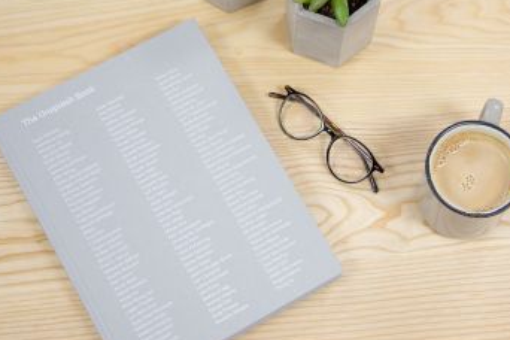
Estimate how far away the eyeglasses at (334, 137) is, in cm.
100.2
